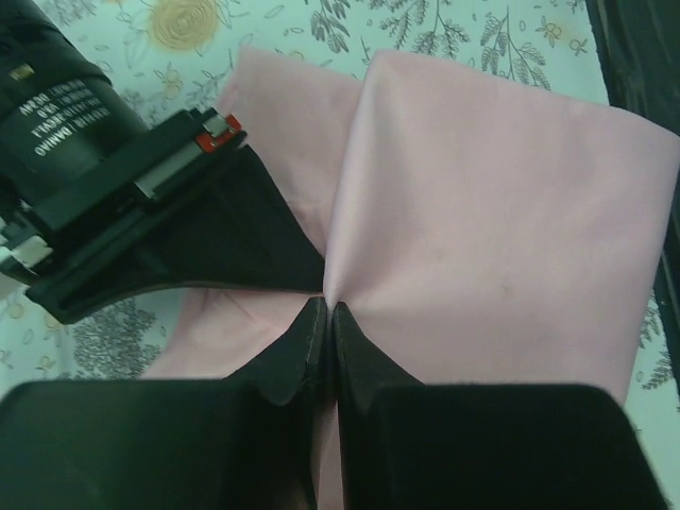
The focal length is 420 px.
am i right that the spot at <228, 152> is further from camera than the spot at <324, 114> No.
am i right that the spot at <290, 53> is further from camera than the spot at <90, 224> Yes.
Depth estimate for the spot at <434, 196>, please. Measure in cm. 19.0
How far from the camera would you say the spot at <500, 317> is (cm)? 18.1
